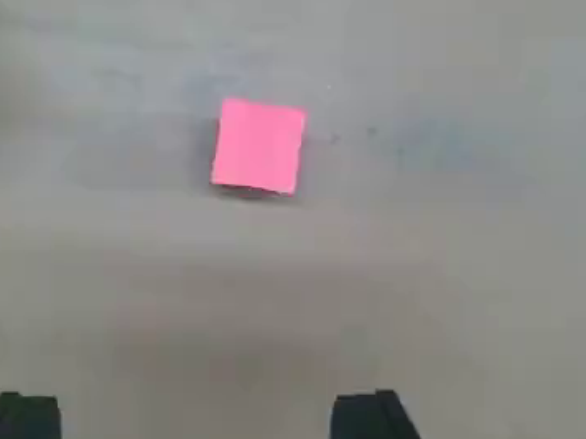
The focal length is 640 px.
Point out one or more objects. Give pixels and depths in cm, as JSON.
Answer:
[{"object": "block", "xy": [259, 147], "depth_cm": 45.2}]

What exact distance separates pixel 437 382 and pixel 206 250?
25.3cm

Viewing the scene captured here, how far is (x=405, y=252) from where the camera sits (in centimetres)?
60.3

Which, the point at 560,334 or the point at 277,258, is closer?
the point at 277,258

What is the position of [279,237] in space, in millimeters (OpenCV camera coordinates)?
(-14, 16, 585)

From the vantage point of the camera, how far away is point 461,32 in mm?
589

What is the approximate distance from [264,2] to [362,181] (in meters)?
0.184

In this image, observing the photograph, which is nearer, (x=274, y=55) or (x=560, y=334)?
(x=274, y=55)

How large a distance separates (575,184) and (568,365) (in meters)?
0.175

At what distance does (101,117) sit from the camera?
55.2 cm

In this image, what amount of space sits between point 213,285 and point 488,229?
0.262 metres

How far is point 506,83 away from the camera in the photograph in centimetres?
60.0

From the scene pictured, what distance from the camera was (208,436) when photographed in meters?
0.595

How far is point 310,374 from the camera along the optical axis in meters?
0.603

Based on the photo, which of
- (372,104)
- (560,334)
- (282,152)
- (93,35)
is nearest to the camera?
(282,152)

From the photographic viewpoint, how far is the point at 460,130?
0.598 m

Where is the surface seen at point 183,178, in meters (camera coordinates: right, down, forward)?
(-0.099, -0.037, 0.568)

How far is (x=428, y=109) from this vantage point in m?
0.592
